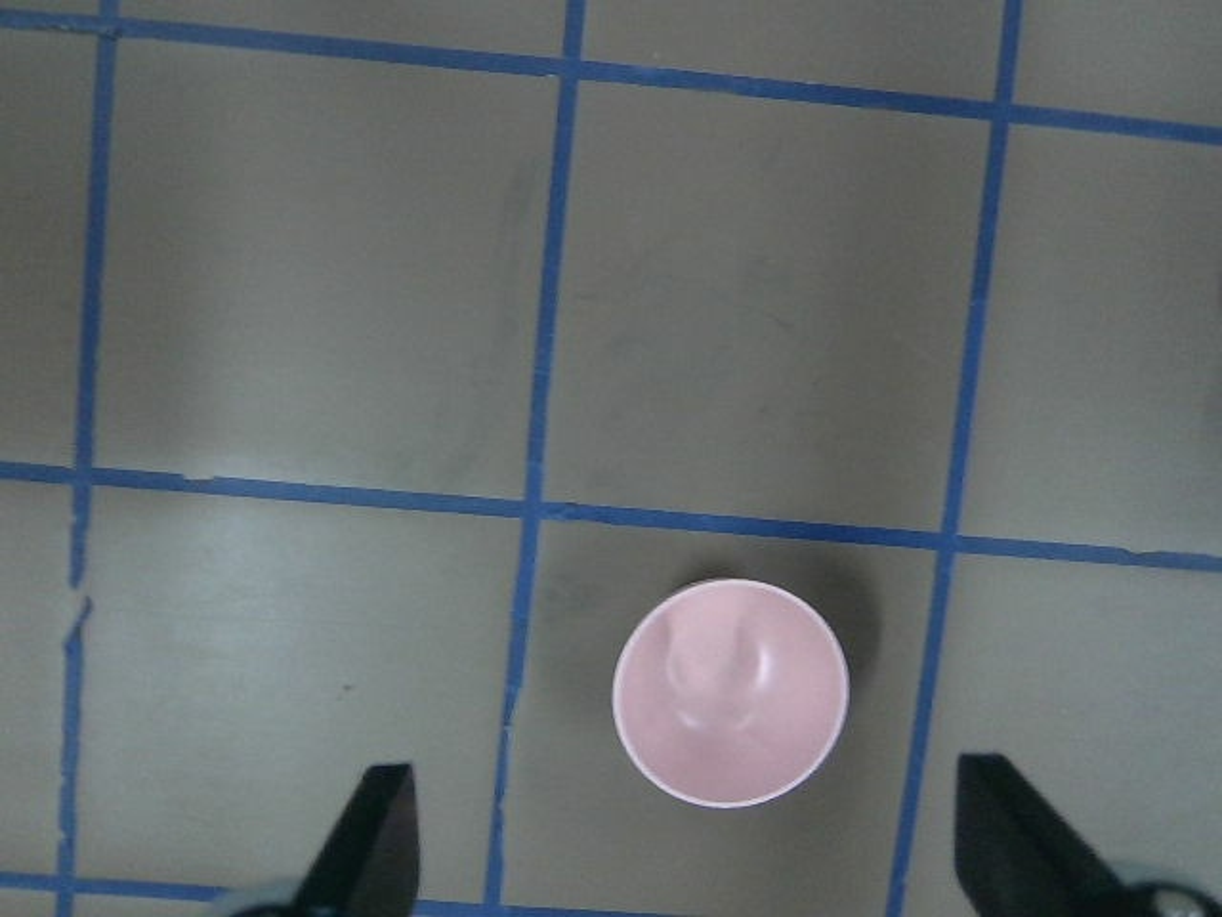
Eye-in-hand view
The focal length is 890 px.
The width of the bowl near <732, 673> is 12.0 cm.
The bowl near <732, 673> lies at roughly 50.2 cm from the camera.
